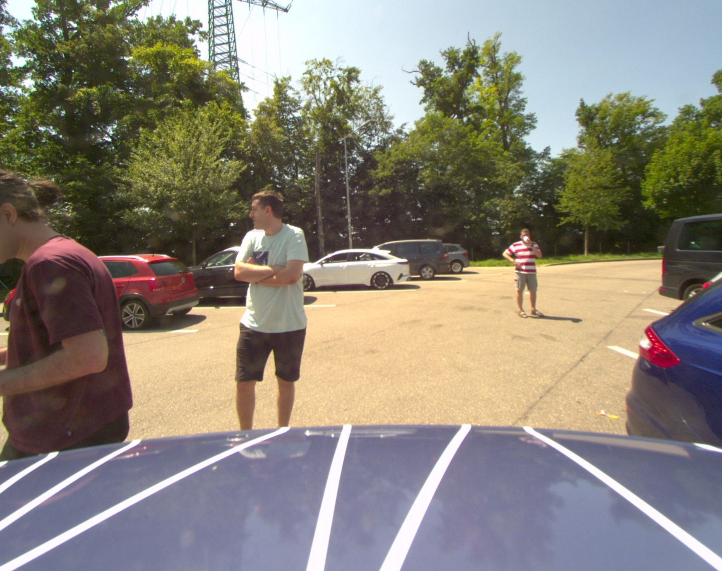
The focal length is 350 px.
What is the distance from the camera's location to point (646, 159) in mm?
37890

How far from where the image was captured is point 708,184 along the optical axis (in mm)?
23941

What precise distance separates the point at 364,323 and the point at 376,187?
67.2 ft

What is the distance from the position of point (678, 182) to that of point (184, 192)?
3268 cm

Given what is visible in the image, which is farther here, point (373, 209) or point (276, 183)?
point (373, 209)

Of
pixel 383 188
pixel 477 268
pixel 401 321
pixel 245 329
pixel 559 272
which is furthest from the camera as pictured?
pixel 383 188

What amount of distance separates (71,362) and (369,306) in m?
8.67

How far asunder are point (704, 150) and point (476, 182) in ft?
49.3

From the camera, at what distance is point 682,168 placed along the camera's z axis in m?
24.8

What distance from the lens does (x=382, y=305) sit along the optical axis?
9.72 meters

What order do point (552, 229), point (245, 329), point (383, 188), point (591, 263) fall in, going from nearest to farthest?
point (245, 329) → point (591, 263) → point (383, 188) → point (552, 229)

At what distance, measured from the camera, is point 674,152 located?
25.3 meters

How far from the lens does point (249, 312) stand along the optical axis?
2.38 metres

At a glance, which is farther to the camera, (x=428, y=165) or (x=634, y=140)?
(x=634, y=140)

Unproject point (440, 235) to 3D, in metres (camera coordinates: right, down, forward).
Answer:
(6.84, -4.32, 30.42)

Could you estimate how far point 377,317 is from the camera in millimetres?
8223

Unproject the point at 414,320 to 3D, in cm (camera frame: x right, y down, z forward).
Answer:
(115, 74, 784)

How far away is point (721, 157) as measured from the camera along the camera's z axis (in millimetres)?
23825

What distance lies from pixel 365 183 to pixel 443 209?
668 centimetres

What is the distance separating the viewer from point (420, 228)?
28.8 m

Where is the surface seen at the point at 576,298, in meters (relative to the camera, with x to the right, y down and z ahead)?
(5.95, 0.34, 10.06)

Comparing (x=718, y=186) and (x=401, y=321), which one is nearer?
(x=401, y=321)

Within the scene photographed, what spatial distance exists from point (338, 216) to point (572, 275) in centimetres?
1670
